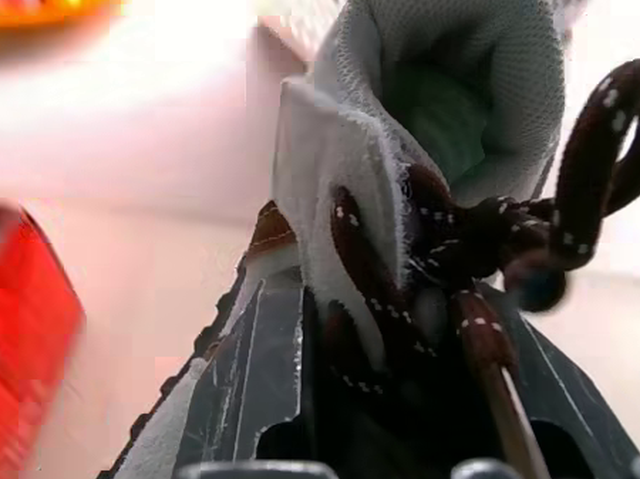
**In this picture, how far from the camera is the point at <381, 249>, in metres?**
about 0.075 m

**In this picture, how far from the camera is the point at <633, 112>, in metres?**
about 0.062 m

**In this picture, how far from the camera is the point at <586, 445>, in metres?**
about 0.060 m

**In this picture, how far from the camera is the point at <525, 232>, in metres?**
about 0.070 m

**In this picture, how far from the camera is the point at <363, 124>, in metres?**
about 0.077 m

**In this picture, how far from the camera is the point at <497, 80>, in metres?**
about 0.095 m

